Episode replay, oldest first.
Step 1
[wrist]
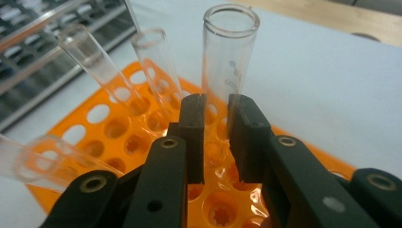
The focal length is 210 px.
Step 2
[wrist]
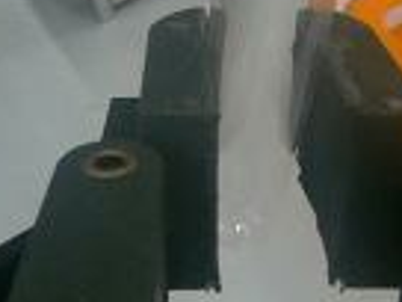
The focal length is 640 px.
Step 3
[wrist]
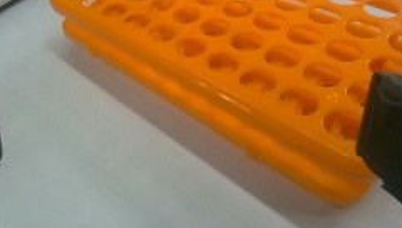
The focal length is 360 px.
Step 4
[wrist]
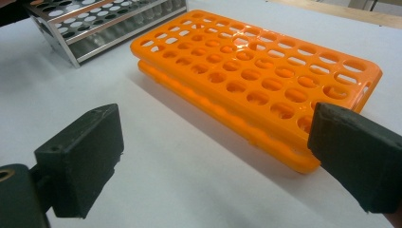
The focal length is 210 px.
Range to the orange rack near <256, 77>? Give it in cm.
It's about 19.3 cm away.
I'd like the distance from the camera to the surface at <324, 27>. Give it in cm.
Roughly 33.2 cm.
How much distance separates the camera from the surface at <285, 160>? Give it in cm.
It's 16.6 cm away.
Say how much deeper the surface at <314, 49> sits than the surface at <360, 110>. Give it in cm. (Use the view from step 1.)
I'd say 5.1 cm.
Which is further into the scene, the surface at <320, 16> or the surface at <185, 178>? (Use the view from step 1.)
The surface at <320, 16> is deeper.
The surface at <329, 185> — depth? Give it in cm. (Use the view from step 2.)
Around 8.6 cm.
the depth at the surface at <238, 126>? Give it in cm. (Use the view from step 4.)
Maybe 18.4 cm.
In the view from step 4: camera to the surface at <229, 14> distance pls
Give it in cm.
It's about 39.6 cm away.
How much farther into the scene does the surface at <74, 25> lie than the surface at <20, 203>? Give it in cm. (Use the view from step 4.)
It's 25.7 cm deeper.
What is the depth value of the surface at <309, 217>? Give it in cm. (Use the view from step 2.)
The depth is 22.2 cm.
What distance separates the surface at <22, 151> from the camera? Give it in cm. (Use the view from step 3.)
Its depth is about 22.4 cm.
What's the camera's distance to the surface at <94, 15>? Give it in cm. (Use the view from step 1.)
It's about 24.0 cm away.
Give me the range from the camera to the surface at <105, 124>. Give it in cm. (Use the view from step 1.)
14.9 cm.
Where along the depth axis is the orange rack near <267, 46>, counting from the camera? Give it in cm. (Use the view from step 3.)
I'd estimate 20.5 cm.
